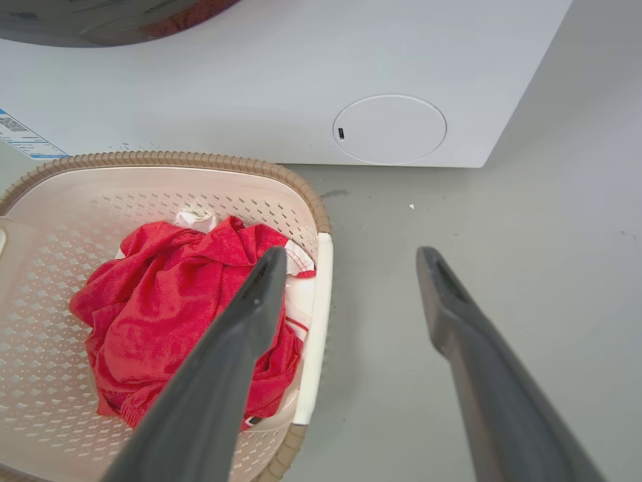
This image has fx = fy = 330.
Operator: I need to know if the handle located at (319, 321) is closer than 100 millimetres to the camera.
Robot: no
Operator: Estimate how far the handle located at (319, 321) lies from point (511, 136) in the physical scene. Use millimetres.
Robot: 377 millimetres
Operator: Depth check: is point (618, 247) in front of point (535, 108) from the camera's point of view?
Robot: yes
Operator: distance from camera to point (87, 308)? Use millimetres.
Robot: 357 millimetres
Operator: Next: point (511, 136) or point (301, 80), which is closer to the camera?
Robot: point (301, 80)
